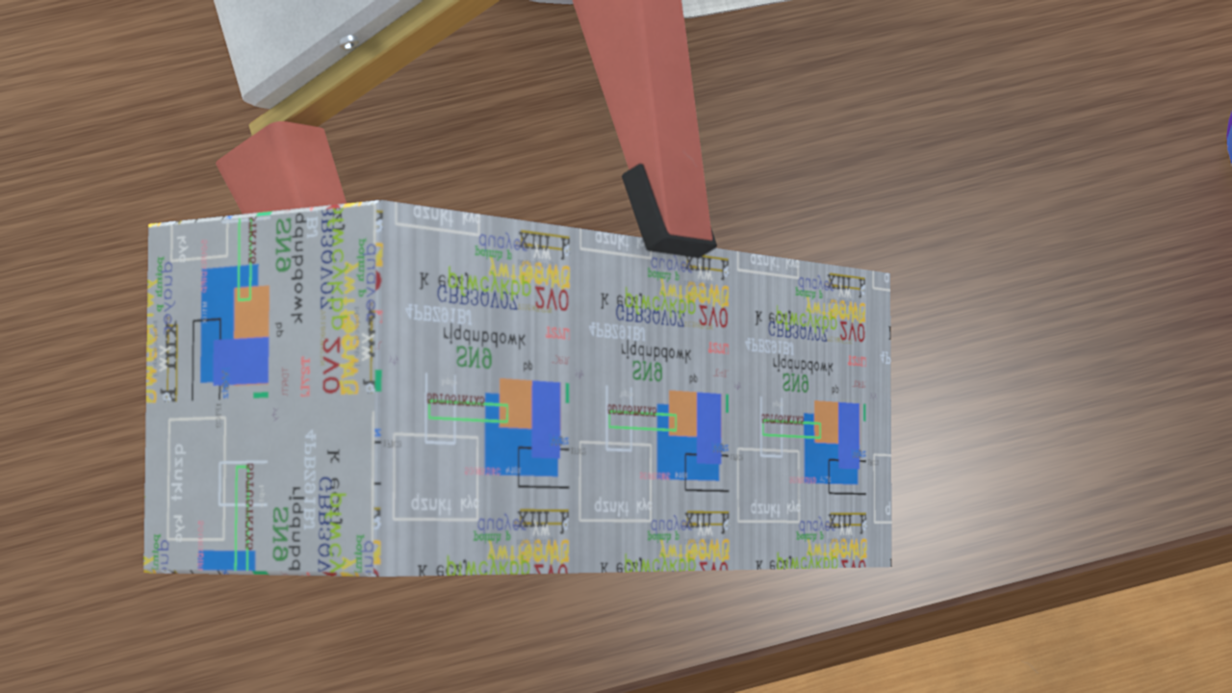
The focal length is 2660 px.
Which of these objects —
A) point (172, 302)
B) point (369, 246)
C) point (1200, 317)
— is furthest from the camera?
point (1200, 317)

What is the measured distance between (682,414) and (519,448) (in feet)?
0.194

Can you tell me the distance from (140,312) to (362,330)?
1.402 feet

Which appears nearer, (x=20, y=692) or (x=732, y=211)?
(x=20, y=692)

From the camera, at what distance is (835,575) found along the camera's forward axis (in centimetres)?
88.9

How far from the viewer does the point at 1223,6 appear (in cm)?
100.6

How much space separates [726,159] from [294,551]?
0.458 meters

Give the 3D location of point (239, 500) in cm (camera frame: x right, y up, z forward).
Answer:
(-7.8, -3.2, 55.3)

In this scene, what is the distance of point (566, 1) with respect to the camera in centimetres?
100.3

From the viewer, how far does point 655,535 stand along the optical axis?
23.66 inches

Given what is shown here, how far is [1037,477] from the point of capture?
0.907m

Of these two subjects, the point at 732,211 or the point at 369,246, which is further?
the point at 732,211

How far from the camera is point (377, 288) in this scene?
0.533 metres

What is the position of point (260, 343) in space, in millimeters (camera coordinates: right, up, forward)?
(-74, 1, 552)

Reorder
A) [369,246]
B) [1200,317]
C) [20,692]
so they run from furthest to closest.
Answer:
[1200,317] → [20,692] → [369,246]

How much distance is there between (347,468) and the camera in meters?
0.535

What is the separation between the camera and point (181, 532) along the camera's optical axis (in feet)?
1.849

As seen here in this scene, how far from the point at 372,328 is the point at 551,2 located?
48.9 cm

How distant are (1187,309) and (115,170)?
391 mm

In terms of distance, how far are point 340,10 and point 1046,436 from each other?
35.5 centimetres

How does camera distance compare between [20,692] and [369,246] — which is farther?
[20,692]

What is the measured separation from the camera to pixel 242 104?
98.9cm

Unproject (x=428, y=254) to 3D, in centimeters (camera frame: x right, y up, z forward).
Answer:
(-3.8, 1.9, 54.4)
